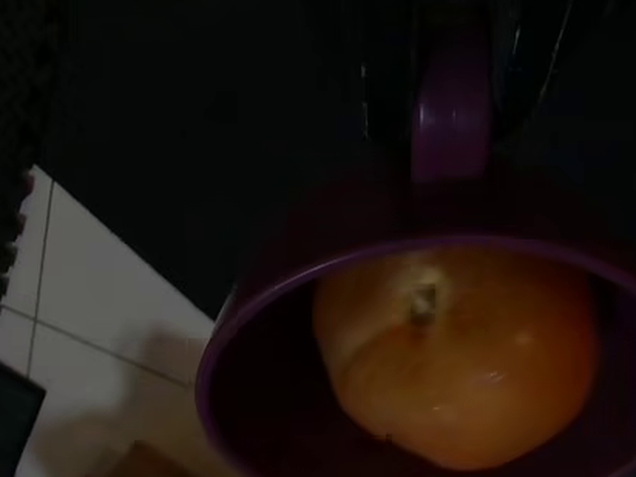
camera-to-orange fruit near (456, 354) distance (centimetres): 12
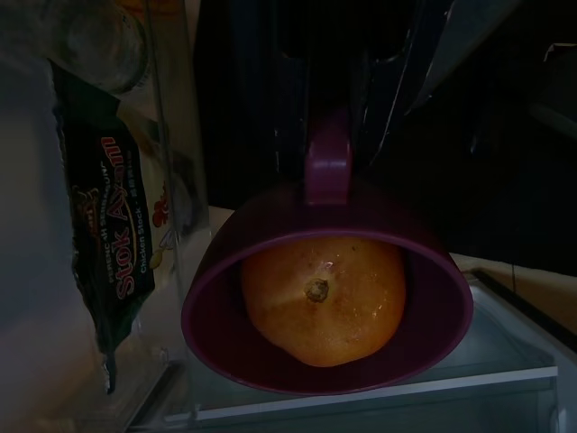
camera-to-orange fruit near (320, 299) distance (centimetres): 11
